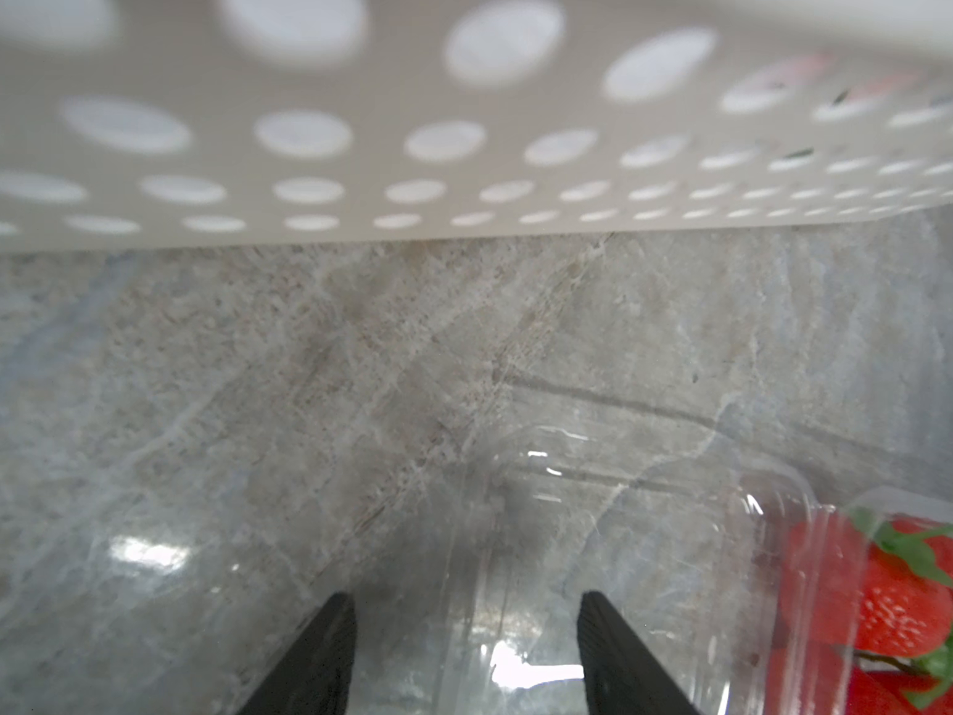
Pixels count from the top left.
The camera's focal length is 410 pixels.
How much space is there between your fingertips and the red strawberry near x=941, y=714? Approx. 6.0in.
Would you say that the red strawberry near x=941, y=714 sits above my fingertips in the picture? No.
